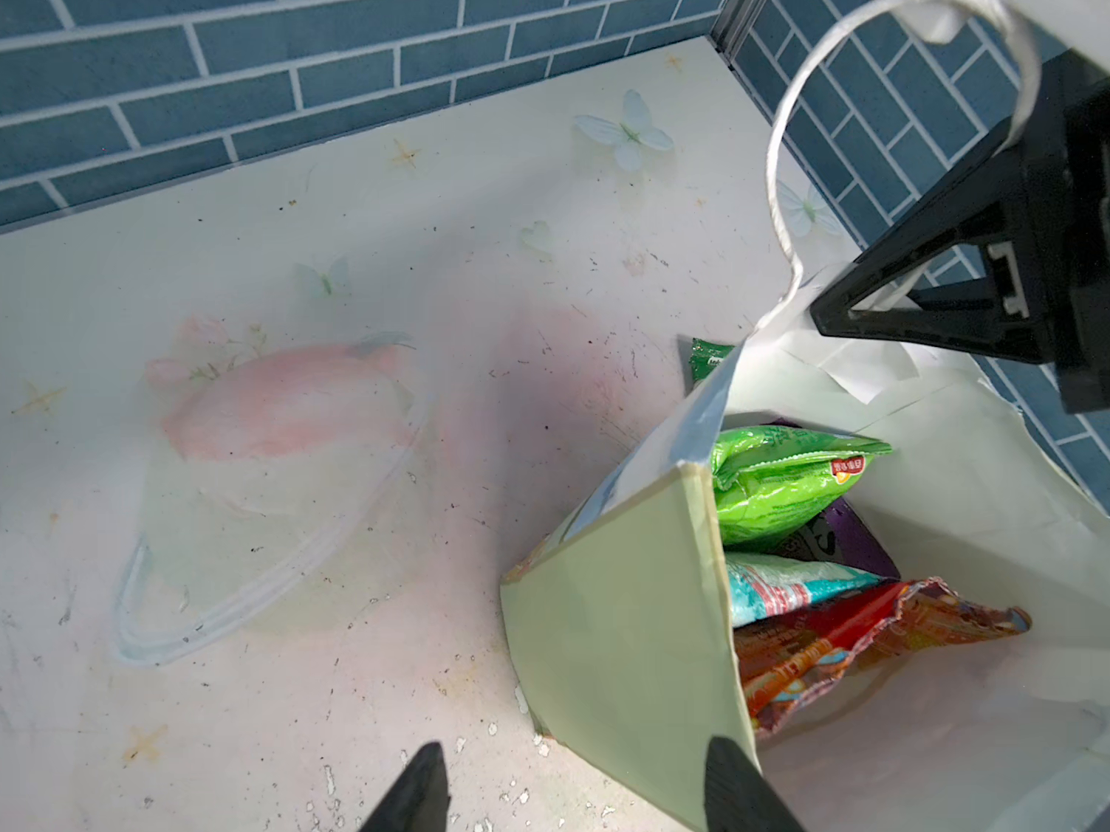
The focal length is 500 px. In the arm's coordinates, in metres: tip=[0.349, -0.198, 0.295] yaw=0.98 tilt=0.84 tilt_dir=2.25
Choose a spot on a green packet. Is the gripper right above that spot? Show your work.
Green packet: pixel (782, 469)
Going straight down, the gripper lands at: (448, 673)
Gap right in the image ≈ 0.123 m
Gap up in the image ≈ 0.087 m
Image right, in the arm's axes = (cos(yaw), sin(yaw)) = (cos(0.98), sin(0.98)) = (0.557, 0.830)
Image up, in the arm's axes = (-sin(yaw), cos(yaw)) = (-0.830, 0.557)
Move = gap right × image right + gap up × image up = 0.123 × (0.557, 0.830) + 0.087 × (-0.830, 0.557) = (-0.004, 0.151) m
New position = tip + move = (0.349, -0.198) + (-0.004, 0.151) = (0.345, -0.047) m
Distance to move = √((-0.004)² + 0.151²) = 0.151 m
Lined up (within 0.02 m)? 0.151 ≥ 0.02, so no
